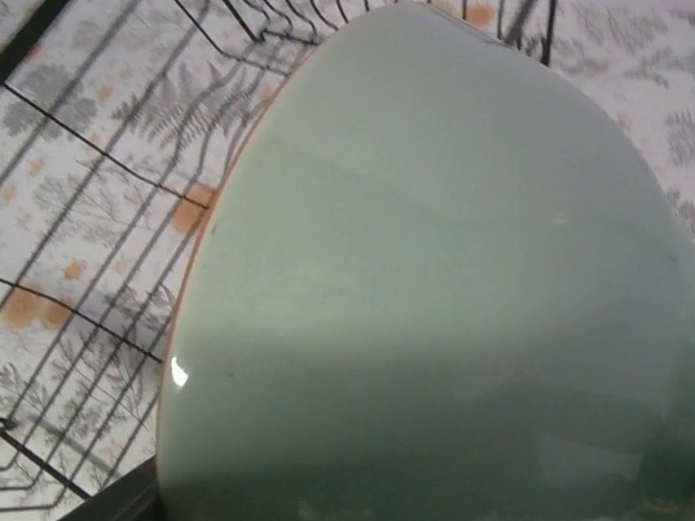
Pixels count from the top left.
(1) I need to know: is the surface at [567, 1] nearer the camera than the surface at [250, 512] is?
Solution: Nope
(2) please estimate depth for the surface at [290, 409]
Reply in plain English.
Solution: From the lens, the surface at [290, 409] is about 0.077 m away.
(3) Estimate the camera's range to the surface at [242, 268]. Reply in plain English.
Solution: Relative to the camera, the surface at [242, 268] sits at a depth of 0.076 m.
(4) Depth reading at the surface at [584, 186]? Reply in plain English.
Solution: Along the camera's viewing axis, the surface at [584, 186] is 0.082 m out.
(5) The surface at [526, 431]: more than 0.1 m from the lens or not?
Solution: Nope
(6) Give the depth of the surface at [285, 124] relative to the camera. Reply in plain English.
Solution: The surface at [285, 124] lies at roughly 0.079 m from the camera.
